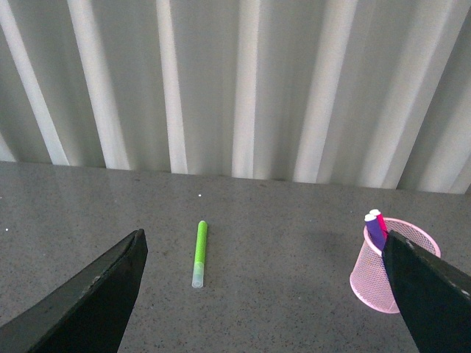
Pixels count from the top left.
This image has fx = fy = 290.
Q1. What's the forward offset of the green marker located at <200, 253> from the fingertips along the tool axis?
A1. 26.6cm.

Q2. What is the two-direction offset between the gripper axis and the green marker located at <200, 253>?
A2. 6.3cm left and 26.0cm down.

